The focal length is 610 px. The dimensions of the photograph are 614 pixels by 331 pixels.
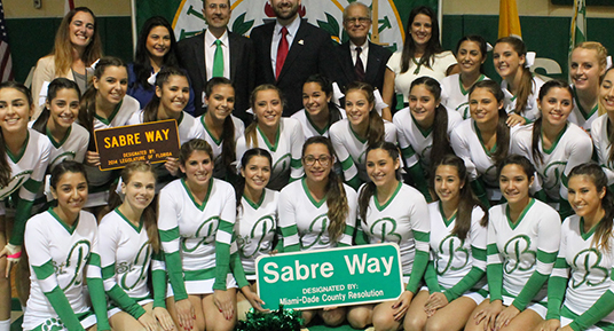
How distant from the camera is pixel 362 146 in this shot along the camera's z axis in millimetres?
3700

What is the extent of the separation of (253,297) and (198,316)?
31 centimetres

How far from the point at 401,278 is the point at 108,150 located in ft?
5.76

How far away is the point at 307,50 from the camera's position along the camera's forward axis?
4260 mm

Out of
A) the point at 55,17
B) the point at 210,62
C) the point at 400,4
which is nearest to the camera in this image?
the point at 210,62

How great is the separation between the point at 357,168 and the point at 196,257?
3.65 ft

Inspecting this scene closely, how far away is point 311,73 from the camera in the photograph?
4.29m

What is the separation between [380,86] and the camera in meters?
4.25

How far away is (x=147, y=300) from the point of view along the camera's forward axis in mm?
3410

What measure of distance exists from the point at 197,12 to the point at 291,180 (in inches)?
115

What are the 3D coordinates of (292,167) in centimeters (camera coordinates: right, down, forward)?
(-9, 1, 377)

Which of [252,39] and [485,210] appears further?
[252,39]

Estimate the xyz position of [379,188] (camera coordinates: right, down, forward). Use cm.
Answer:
(42, 13, 350)

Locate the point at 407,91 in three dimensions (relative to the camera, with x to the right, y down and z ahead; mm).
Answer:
(668, -496, 4050)

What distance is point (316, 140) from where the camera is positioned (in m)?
3.44

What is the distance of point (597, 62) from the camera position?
10.5 ft

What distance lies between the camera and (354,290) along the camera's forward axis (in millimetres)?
3418

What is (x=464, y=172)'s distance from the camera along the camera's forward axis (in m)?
3.30

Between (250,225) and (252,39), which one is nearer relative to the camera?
(250,225)

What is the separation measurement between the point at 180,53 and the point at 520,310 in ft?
8.65

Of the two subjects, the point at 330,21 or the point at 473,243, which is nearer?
the point at 473,243

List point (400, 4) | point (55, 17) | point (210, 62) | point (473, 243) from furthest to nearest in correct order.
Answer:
point (55, 17), point (400, 4), point (210, 62), point (473, 243)

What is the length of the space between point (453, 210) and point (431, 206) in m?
0.14
